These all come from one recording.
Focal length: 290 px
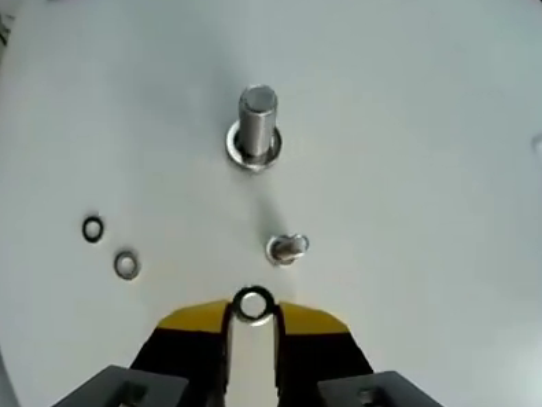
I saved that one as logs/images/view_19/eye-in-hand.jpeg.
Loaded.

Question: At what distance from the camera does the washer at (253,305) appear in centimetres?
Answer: 12.8 centimetres

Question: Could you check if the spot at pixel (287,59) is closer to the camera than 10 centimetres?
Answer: no

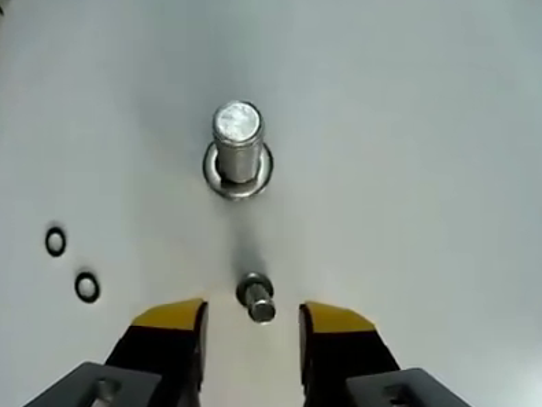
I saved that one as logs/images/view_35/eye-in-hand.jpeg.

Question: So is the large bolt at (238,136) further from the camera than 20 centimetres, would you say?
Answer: no

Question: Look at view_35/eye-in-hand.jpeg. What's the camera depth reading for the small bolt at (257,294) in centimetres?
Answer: 13.3 centimetres

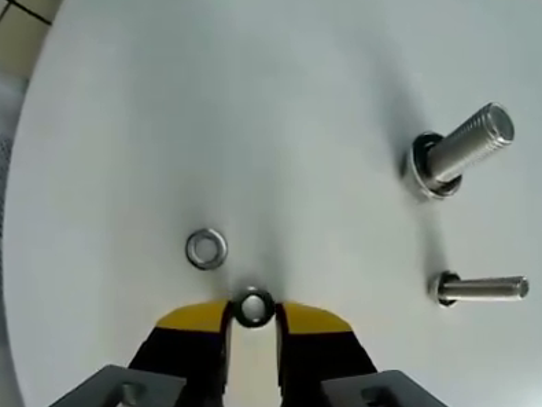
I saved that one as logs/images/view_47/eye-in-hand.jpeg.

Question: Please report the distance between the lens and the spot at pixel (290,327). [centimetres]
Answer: 9.0 centimetres

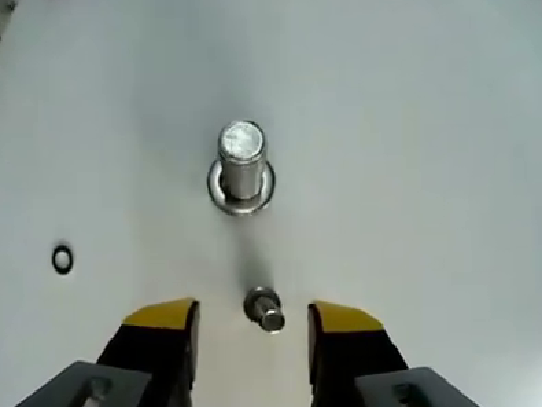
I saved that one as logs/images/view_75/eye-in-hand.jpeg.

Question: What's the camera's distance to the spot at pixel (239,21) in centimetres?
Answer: 20.4 centimetres

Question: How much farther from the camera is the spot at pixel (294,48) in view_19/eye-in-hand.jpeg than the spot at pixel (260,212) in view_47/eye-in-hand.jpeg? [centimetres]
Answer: 8.4 centimetres

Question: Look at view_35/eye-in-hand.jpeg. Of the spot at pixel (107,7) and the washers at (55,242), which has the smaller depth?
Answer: the washers at (55,242)

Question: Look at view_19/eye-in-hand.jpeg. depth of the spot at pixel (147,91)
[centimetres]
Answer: 20.2 centimetres

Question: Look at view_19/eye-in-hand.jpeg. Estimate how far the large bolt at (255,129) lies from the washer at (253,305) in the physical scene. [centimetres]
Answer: 8.6 centimetres

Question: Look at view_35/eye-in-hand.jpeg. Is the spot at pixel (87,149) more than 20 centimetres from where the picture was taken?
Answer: no

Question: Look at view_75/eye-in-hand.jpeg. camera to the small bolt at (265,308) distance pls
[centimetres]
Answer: 14.1 centimetres

